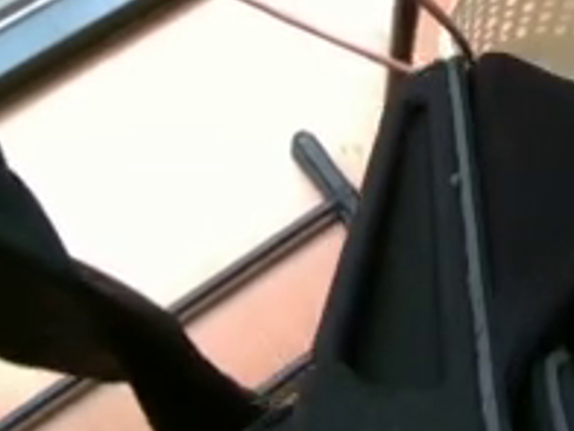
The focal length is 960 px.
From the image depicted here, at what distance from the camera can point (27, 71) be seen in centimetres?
152.7

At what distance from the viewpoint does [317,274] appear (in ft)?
4.752

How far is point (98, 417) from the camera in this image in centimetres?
143.9

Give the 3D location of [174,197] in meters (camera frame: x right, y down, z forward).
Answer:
(-0.172, -0.031, 1.516)

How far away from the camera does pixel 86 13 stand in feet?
5.028

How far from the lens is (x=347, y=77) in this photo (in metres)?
1.575

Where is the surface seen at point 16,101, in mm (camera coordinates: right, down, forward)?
(-432, -188, 1580)

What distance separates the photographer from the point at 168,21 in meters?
1.622

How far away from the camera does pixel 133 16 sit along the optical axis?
157.5 cm

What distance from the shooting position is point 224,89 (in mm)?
1576

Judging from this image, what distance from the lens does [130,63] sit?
159.8cm
